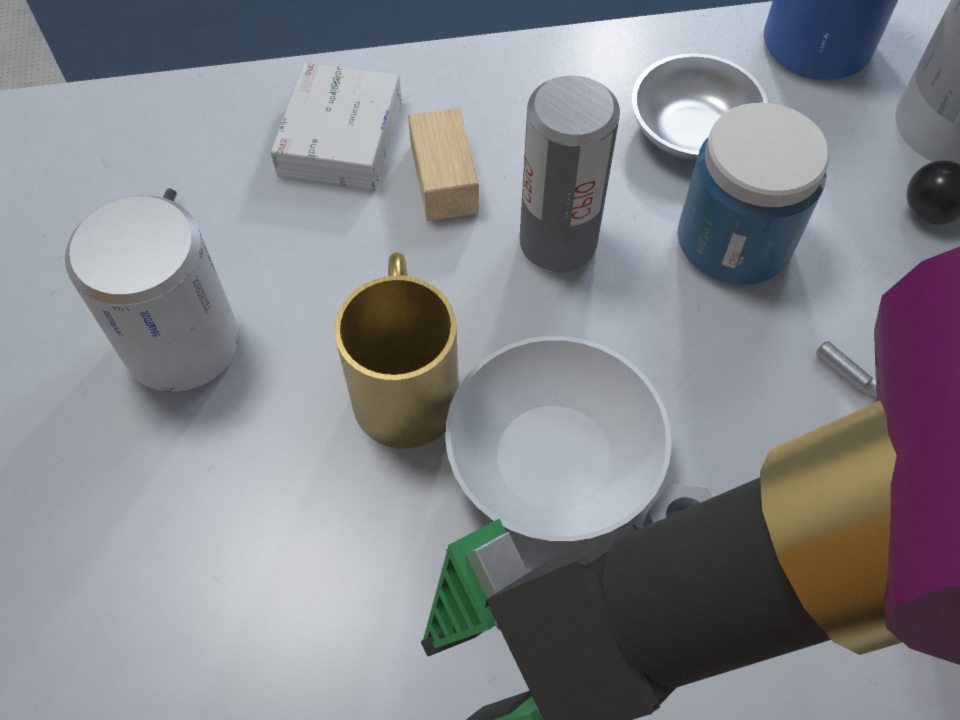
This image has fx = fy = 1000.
Which sits closer to the camera, the can near x=154, y=291 or the block near x=444, y=164, in this frame? Answer in a sentence.
Answer: Weighing the can near x=154, y=291 against the block near x=444, y=164 for camera distance, the nearer is the can.
Taking point x=172, y=222 as the closer one, how much farther is point x=399, y=101, in inches? Tell me briefly.
Answer: The extra depth of point x=399, y=101 over point x=172, y=222 is 7.2 in.
Range to the ball near x=935, y=192, in inches? Answer in a sentence.
Answer: The estimated depth of the ball near x=935, y=192 from the camera is 26.1 in.
How far apart, point to point, are the block near x=444, y=164 and the can near x=154, y=291, in inches? Answer in a sentence.
Answer: The estimated distance from the can near x=154, y=291 to the block near x=444, y=164 is 8.9 in.
how much farther is point x=841, y=157 compared to the jar near x=753, y=192
Answer in inches. Answer in a sentence.
Answer: The camera's distance to point x=841, y=157 is greater than its distance to the jar near x=753, y=192 by 5.3 in.
